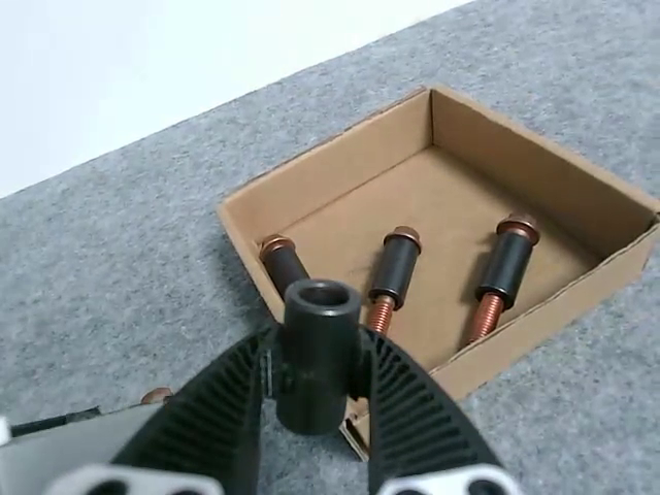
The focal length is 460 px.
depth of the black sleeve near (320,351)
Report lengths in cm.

About 11.2 cm.

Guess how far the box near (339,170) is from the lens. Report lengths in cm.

About 27.6 cm.

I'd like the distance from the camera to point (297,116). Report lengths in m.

About 0.372 m.

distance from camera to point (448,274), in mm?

About 228 mm.

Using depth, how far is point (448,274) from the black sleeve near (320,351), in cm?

About 12.9 cm.

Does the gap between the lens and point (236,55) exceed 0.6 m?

No.

